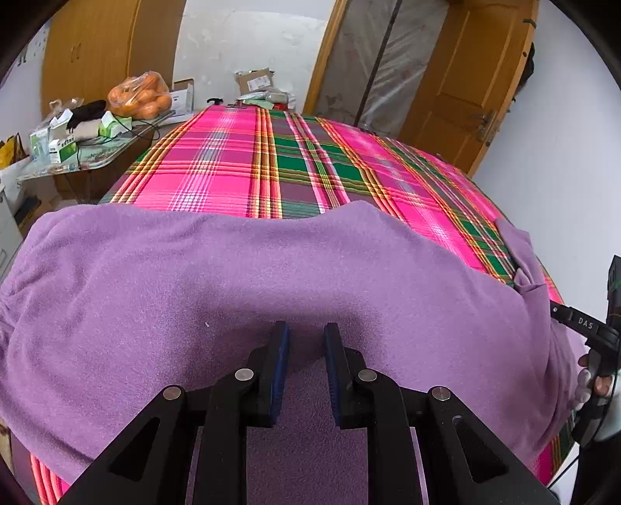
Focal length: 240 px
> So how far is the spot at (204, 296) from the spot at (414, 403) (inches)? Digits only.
4.4
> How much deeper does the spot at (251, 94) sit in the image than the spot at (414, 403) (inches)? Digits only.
40.5
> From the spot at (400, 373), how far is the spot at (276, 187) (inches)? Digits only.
8.0
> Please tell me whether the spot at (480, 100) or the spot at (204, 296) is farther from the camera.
spot at (480, 100)
